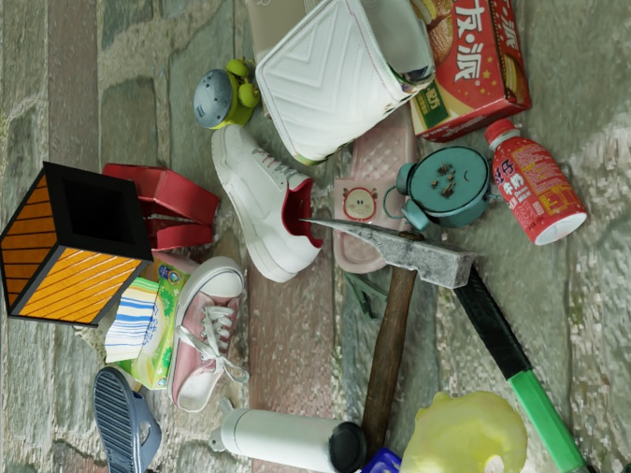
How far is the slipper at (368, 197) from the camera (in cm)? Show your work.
Opposite edges: (392, 113), (367, 273)
Real size parallel to the image plane ≈ 19.8 cm
Apparent size = √((392 − 367)² + (273 − 113)²) = 162 px
Focal length ≈ 860 px
Distance from the camera = focal length × real size / apparent size = 860 × 19.8 / 162 = 105.1 cm
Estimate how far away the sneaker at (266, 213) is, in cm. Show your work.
Opposite edges: (231, 124), (293, 278)
Real size parallel to the image plane ≈ 22.1 cm
Apparent size = √((293 − 231)² + (278 − 124)²) = 166 px
Distance from the camera = focal length × real size / apparent size = 860 × 22.1 / 166 = 114.5 cm
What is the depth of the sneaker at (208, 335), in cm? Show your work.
Opposite edges: (203, 262), (202, 410)
Real size parallel to the image plane ≈ 21.0 cm
Apparent size = √((203 − 202)² + (410 − 262)²) = 148 px
Distance from the camera = focal length × real size / apparent size = 860 × 21.0 / 148 = 122.0 cm
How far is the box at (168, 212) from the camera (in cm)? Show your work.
Opposite edges: (104, 165), (213, 240)
Real size parallel to the image plane ≈ 19.7 cm
Apparent size = √((213 − 104)² + (240 − 165)²) = 132 px
Distance from the camera = focal length × real size / apparent size = 860 × 19.7 / 132 = 128.3 cm
